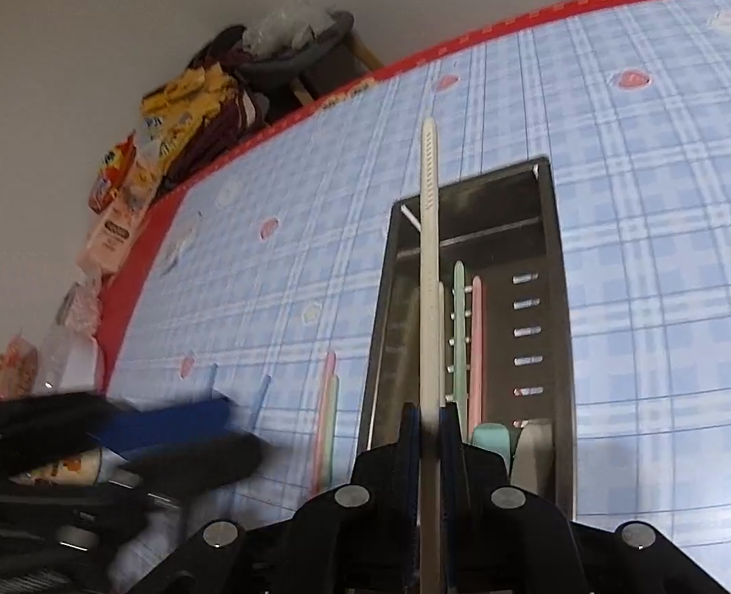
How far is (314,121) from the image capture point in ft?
1.649

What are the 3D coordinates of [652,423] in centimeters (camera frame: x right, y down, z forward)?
(12.0, 5.4, 14.5)

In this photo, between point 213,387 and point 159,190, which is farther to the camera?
point 159,190

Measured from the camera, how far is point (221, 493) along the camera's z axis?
0.941 ft

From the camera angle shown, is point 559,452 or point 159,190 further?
point 159,190

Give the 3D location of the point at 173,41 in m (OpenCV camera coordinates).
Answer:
(-0.617, -0.773, 1.037)

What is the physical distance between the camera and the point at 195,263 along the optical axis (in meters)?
0.507

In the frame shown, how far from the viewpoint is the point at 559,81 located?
280 millimetres

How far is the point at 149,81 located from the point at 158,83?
30mm

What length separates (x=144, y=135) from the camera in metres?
0.915

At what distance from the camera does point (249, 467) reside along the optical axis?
131 mm

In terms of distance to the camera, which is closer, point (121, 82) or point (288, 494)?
point (288, 494)

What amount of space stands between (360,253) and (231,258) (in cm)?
19.5

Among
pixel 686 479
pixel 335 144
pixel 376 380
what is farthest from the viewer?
pixel 335 144

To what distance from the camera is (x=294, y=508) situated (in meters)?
0.240

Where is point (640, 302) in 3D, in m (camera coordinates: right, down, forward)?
(0.131, 0.002, 0.173)

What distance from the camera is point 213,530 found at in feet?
0.232

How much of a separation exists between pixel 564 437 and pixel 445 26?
1217 mm

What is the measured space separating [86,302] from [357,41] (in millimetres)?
953

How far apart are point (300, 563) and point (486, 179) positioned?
0.205 metres

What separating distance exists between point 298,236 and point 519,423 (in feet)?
0.870

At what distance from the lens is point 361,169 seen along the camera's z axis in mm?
375

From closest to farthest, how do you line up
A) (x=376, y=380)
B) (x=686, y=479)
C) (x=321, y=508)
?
1. (x=321, y=508)
2. (x=686, y=479)
3. (x=376, y=380)
